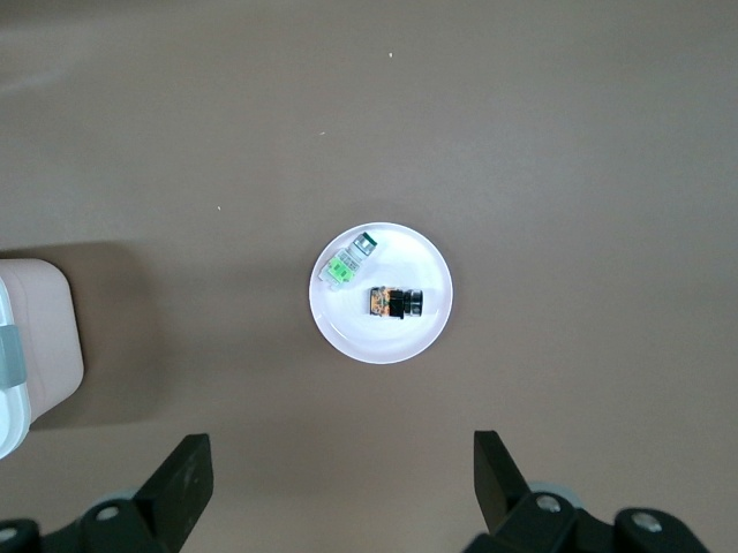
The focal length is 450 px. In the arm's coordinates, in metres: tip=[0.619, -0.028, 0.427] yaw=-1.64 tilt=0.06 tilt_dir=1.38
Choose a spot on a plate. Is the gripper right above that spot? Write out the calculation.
Plate: at (406, 262)
Spot straight below the gripper: (380, 289)
Offset right in the image ≈ 0.035 m
Offset up in the image ≈ 0.034 m
Image right, in the arm's axes = (cos(yaw), sin(yaw)) = (cos(-1.64), sin(-1.64)) = (-0.069, -0.998)
Image up, in the arm's axes = (-sin(yaw), cos(yaw)) = (0.998, -0.069)
Move = offset right · image right + offset up · image up = 0.035 · (-0.069, -0.998) + 0.034 · (0.998, -0.069) = (0.032, -0.037) m
Goal = tip + move = (0.619, -0.028) + (0.032, -0.037) = (0.651, -0.065) m
Distance to move = √(0.032² + (-0.037)²) = 0.049 m
Lined up (within 0.02 m)? 0.049 ≥ 0.02, so no
